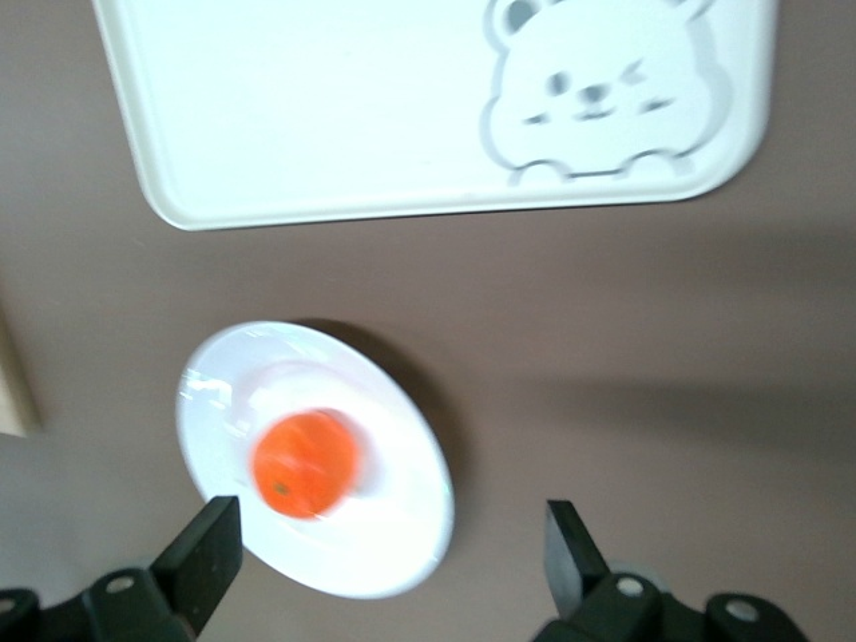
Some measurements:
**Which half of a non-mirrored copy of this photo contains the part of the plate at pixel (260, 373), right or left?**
left

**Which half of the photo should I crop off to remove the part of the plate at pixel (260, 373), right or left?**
left

